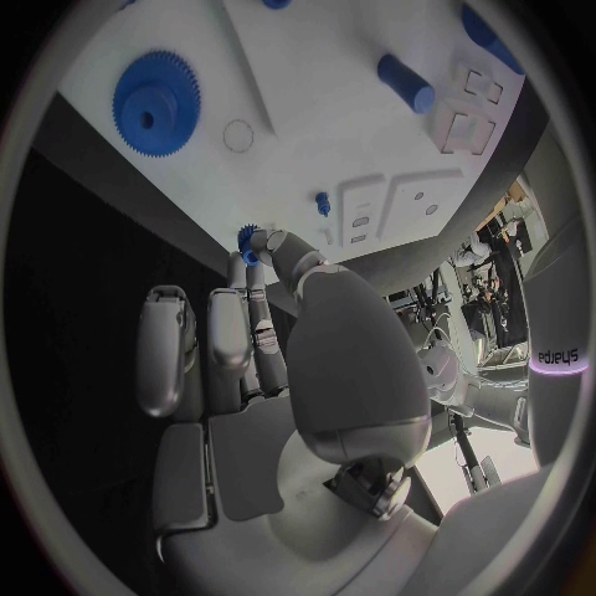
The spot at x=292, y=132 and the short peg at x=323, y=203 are 7 centimeters apart.
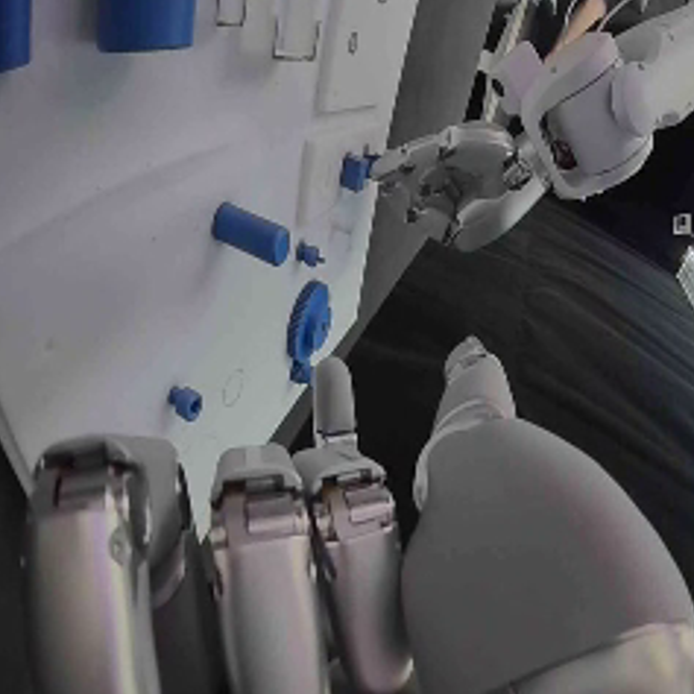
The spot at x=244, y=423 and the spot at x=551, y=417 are 95 centimeters apart.
